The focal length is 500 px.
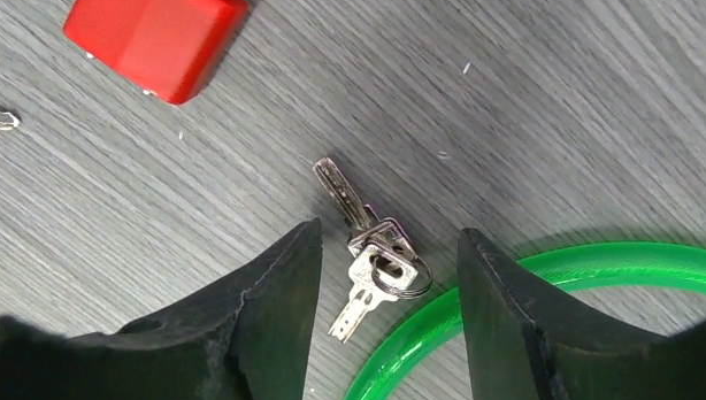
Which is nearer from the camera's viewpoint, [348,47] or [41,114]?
[348,47]

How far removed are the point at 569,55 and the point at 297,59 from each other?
0.244 feet

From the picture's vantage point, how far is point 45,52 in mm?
148

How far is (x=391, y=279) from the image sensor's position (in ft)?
0.506

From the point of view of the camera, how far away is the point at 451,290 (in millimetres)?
157

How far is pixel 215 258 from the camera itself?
0.165 metres

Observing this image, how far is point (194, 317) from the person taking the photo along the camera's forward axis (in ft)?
0.263

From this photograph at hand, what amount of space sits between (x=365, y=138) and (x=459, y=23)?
0.041m

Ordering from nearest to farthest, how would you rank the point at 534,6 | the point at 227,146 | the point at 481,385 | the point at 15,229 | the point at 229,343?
the point at 229,343 < the point at 481,385 < the point at 534,6 < the point at 227,146 < the point at 15,229

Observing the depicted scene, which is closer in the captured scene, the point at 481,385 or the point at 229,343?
the point at 229,343

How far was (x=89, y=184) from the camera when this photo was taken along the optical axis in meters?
0.162

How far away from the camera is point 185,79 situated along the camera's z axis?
0.419ft

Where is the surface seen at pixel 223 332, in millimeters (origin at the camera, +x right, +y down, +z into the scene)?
(-18, 19, 73)

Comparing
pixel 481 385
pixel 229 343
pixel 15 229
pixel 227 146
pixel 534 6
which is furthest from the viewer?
pixel 15 229

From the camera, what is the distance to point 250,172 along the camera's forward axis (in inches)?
6.02

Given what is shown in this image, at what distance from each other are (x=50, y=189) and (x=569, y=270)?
0.163 meters

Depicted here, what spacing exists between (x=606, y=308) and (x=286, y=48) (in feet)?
0.410

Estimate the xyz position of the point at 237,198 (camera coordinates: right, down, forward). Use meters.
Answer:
(-0.035, -0.001, 0.156)

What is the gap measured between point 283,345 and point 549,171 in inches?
3.43

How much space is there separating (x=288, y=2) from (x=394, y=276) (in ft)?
0.278

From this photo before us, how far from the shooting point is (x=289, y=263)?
0.363 ft

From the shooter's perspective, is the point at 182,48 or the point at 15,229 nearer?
the point at 182,48

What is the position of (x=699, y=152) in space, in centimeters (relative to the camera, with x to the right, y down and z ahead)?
(9.7, -1.3, 13.1)
